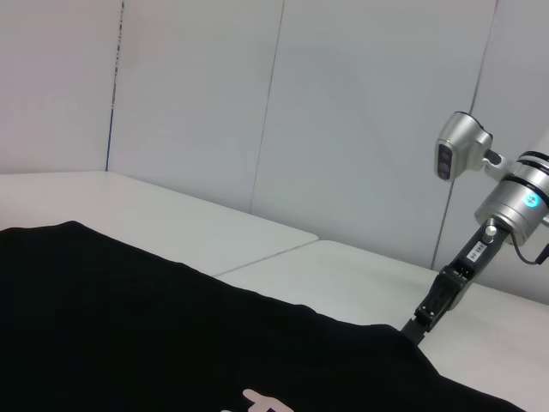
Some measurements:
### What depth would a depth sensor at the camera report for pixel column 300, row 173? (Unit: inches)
About 39.5 in.

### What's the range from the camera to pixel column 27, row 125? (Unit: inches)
About 40.0 in.

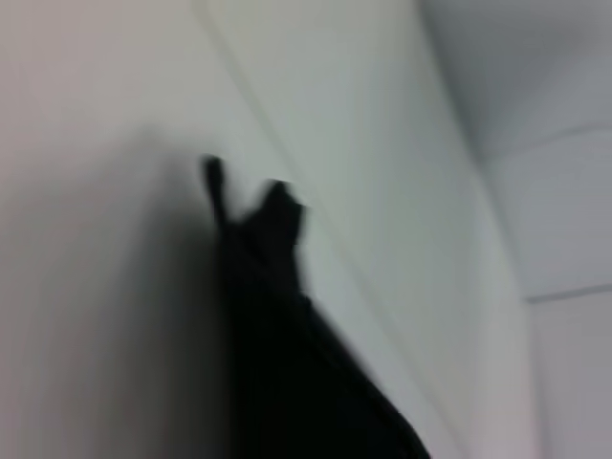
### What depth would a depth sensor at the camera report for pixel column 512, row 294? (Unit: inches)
About 42.7 in.

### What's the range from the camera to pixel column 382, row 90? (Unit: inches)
About 24.7 in.

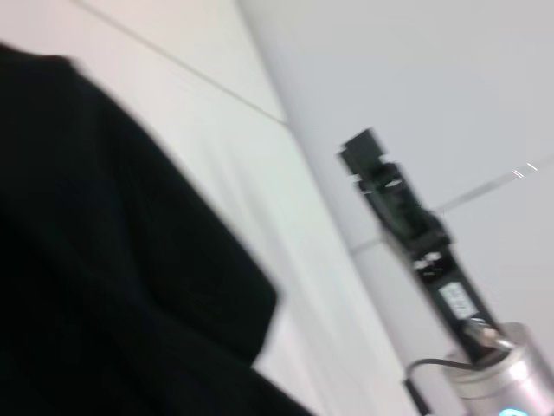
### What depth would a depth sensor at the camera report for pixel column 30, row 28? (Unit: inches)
About 11.1 in.

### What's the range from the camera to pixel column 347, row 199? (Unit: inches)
About 28.0 in.

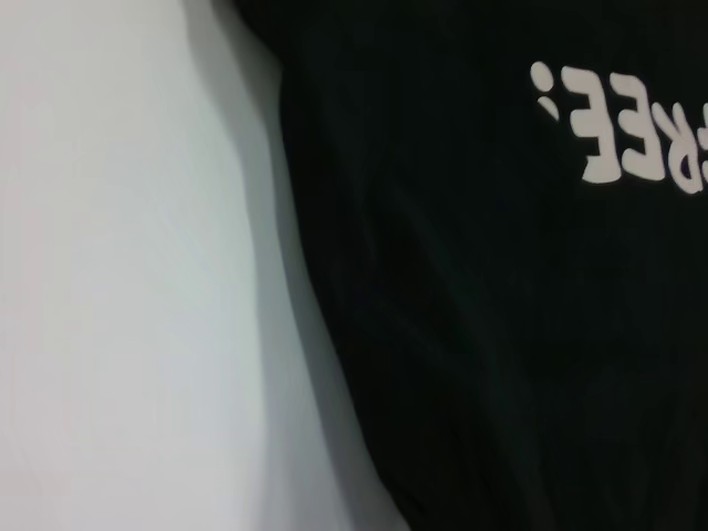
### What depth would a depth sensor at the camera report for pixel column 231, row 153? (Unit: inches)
About 7.9 in.

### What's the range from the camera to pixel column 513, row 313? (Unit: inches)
About 9.8 in.

